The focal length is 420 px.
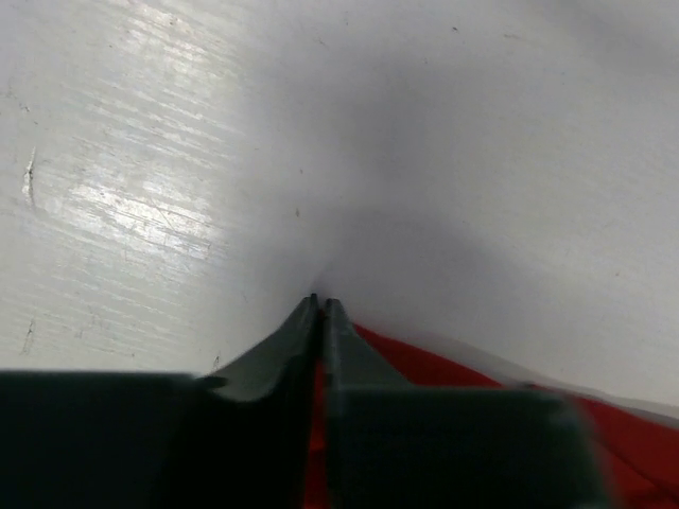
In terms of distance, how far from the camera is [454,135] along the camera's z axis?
0.13 metres

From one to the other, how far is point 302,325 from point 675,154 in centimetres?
14.3

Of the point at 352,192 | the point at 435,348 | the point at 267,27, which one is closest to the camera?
the point at 267,27

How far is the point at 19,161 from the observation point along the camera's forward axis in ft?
0.40

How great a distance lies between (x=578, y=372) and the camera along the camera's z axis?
0.18 metres

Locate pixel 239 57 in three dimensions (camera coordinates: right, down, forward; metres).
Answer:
(-0.028, -0.057, 0.117)

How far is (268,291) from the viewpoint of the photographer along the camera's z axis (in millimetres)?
147

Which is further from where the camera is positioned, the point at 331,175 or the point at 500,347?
the point at 500,347

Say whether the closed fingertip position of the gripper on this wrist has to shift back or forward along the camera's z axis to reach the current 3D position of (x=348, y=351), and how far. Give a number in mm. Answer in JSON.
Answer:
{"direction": "back", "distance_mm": 55}

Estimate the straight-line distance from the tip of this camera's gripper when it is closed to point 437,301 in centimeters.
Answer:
4.4

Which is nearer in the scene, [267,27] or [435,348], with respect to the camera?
[267,27]

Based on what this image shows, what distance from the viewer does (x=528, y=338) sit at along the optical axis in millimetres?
169

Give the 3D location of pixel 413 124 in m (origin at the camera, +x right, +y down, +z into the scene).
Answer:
(0.024, -0.042, 0.130)

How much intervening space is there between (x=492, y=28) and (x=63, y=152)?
0.435 feet

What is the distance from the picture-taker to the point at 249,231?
13.8 cm

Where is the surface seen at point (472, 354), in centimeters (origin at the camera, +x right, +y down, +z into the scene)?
(5.5, 4.0, 16.9)

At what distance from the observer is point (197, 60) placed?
0.12 meters

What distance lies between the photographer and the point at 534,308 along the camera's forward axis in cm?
16.3

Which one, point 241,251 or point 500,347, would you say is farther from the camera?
point 500,347

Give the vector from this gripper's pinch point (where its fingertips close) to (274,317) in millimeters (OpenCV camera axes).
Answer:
(-17, 4, 2)

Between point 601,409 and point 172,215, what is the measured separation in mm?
197

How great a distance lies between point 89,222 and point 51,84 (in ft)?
0.13

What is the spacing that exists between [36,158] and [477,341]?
0.541 feet

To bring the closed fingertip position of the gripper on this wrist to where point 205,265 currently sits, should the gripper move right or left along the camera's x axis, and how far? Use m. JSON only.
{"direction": "left", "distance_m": 0.039}

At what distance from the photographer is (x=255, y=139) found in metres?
0.13

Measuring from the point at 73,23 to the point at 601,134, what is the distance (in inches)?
6.43

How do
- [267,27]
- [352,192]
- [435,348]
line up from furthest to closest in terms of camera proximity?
[435,348]
[352,192]
[267,27]
